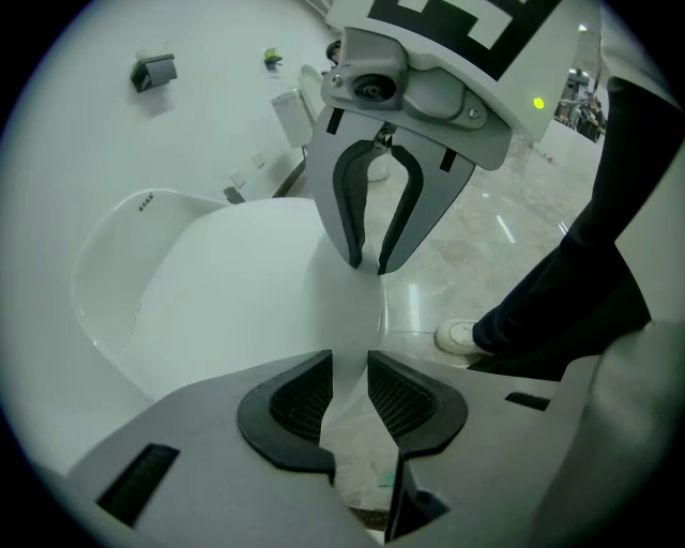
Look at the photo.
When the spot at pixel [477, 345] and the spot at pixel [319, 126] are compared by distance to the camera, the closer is the spot at pixel [319, 126].
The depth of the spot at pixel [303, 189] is 1275 millimeters.
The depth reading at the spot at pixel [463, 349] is 438 millimeters.
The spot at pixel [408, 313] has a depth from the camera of 554 millimeters.
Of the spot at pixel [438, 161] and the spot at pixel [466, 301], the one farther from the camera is the spot at pixel [466, 301].
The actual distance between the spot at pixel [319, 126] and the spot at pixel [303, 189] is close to 1383 millimeters.
